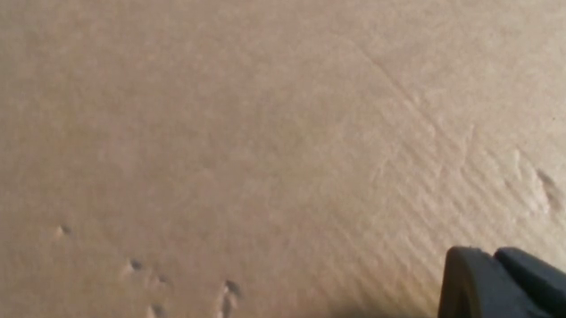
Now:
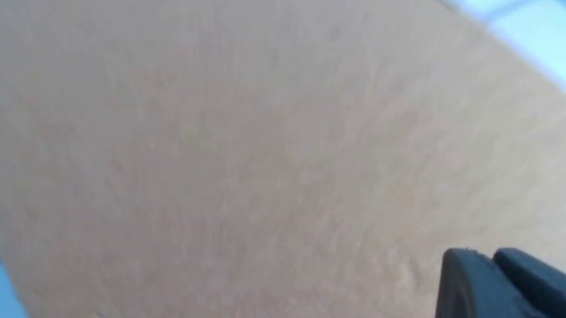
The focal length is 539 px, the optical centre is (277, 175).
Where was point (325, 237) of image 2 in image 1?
[412, 125]
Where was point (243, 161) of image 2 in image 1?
[285, 2]
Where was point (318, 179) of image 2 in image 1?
[398, 39]
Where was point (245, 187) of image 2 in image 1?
[290, 40]
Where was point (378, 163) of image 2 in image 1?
[484, 26]
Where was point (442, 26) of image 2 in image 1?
out of view
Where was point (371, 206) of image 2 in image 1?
[477, 86]
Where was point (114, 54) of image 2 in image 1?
out of view
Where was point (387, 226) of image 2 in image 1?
[502, 116]
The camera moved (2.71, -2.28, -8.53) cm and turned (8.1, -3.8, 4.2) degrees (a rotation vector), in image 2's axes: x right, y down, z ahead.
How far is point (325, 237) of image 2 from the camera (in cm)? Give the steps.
Same point in image 1: (412, 125)
Lens distortion: small
Corrected for the turn = (412, 125) rotated by (-8.1, 3.8, -4.2) degrees = (449, 190)
Shift in x = 449 - 325 = 124 px
Pixels from centre = 449 - 277 = 172 px
Depth = (focal length * move right - pixels from centre * move ahead) / shift = (539 * 2.71 - 172 * (-8.53)) / 124 = (1460.69 - (-1467.16)) / 124 = 2927.85 / 124 = 23.6 cm
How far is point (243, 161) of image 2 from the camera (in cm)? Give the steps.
Same point in image 1: (285, 2)
Lens distortion: small
Corrected for the turn = (285, 2) rotated by (-8.1, 3.8, -4.2) degrees = (310, 81)
Shift in y = 81 - 161 = -80 px
Pixels from centre = 81 - 175 = -94 px
Depth = (focal length * move down - pixels from centre * move ahead) / shift = (539 * (-2.28) - (-94) * (-8.53)) / (-80) = (-1228.92 - 801.82) / (-80) = -2030.74 / (-80) = 25.4 cm
